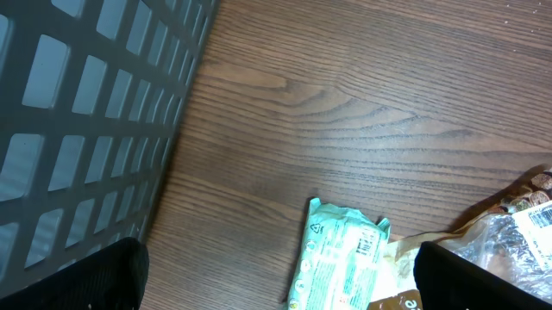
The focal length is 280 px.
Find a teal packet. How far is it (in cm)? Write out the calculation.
Location: (343, 244)
Endpoints: (301, 253), (377, 270)
Size in the image = √((377 - 301)² + (270 - 253)²) = 78 px
Physical size ≈ 7.0 cm
Depth = focal length × physical size / size in the image = 280 × 7.0 / 78 = 25.1 cm
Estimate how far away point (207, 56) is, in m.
0.286
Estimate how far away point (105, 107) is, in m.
0.160
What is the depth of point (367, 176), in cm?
27.7
